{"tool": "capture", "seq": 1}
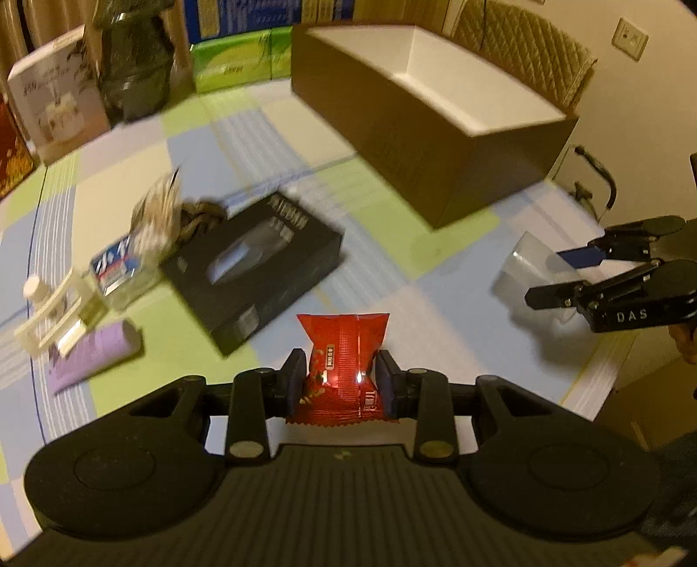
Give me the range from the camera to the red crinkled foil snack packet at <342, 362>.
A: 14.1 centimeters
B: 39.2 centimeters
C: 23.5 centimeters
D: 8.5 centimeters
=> A
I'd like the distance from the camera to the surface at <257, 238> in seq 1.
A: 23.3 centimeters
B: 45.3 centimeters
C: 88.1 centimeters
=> A
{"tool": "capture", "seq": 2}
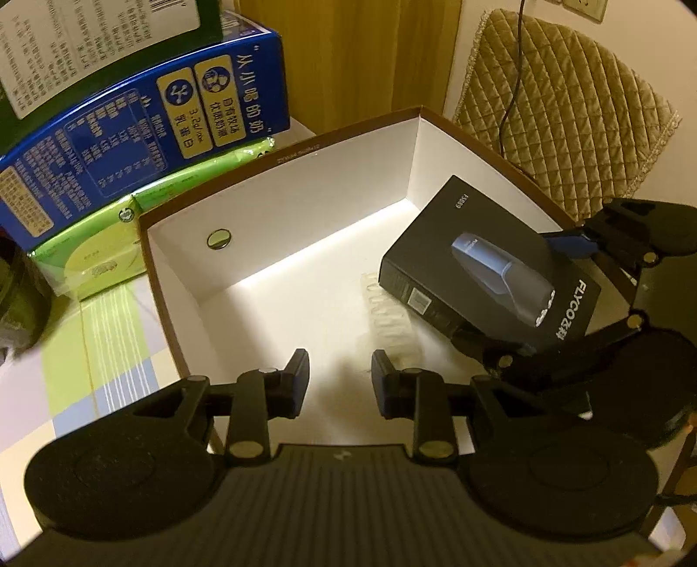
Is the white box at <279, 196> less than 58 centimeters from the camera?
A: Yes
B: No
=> A
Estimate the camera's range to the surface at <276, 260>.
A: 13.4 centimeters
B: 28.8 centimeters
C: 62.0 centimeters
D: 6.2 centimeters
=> B
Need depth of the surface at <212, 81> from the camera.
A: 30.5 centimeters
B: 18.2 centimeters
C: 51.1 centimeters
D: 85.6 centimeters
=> B
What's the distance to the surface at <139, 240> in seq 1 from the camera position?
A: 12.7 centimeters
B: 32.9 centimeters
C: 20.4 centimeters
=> C
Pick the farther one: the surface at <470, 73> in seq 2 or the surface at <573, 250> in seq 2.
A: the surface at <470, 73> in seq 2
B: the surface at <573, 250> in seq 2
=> A
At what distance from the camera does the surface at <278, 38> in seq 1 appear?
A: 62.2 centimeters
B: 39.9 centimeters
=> B
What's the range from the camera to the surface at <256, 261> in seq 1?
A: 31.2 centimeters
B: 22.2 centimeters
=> B
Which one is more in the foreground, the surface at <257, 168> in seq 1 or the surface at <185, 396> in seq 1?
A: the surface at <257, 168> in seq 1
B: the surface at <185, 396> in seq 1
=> B
